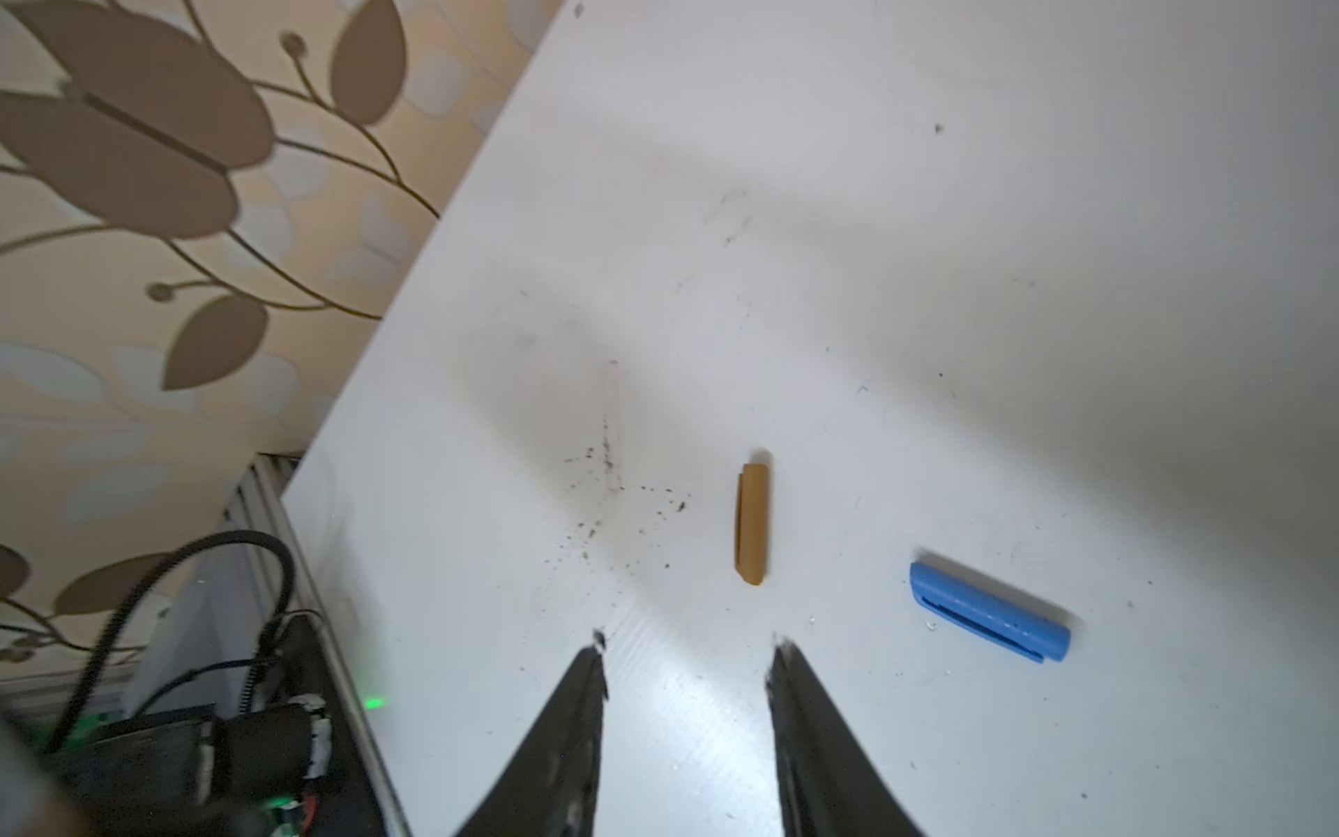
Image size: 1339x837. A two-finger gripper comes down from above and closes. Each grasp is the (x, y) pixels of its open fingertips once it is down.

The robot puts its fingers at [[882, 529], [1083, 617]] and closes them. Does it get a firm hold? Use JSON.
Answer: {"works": false, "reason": "slips"}

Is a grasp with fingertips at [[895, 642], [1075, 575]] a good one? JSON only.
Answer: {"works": false, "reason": "slips"}

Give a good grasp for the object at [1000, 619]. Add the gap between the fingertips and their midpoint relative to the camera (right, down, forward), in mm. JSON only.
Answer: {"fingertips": [[881, 575], [1104, 654]], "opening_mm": 81, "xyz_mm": [126, 82, 199]}

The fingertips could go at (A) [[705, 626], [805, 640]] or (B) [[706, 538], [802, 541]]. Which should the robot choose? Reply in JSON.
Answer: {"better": "B", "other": "misses"}

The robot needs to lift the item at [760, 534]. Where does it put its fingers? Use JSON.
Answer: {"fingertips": [[741, 609], [765, 440]]}

